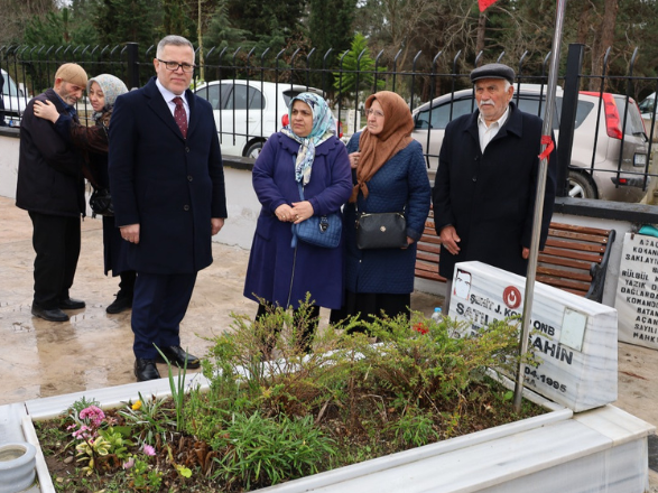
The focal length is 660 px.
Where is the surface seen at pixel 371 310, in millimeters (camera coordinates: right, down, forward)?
(240, 361, 3704)

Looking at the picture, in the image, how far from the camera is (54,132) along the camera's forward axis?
4.27 meters

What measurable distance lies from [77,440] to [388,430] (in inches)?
40.6

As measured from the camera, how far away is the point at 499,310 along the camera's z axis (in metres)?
2.76

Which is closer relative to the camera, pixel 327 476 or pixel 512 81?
pixel 327 476

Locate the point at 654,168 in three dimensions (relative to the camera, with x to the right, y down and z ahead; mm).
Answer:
(4863, -1165, 9727)

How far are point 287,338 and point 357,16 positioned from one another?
2638 centimetres

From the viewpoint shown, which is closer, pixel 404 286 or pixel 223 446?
pixel 223 446

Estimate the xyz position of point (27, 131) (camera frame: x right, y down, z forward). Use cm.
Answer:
(-194, -74, 434)

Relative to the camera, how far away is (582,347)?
7.82 ft

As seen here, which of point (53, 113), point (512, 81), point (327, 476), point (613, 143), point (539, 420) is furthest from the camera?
point (613, 143)

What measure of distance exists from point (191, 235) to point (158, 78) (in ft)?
2.67

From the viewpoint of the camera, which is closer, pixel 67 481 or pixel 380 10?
pixel 67 481

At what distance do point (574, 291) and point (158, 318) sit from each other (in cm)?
281

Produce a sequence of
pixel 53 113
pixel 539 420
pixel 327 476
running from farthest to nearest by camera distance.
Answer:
pixel 53 113, pixel 539 420, pixel 327 476

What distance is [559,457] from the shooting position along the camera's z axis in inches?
83.4

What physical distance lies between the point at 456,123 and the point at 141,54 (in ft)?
85.8

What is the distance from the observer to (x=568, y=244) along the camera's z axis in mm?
4583

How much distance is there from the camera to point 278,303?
357 centimetres

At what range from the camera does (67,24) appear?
28143 millimetres

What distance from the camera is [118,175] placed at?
3330 mm

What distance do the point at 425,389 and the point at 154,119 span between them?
1909 millimetres

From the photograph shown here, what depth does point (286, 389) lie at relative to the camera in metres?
2.34
